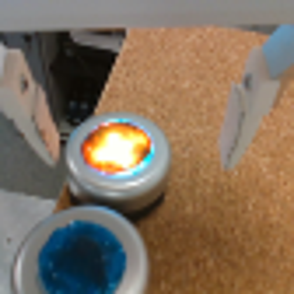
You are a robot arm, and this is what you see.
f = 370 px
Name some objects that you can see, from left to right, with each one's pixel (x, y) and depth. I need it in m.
1. round silver tin: [26, 264], 0.179 m
2. round silver tin: [131, 194], 0.216 m

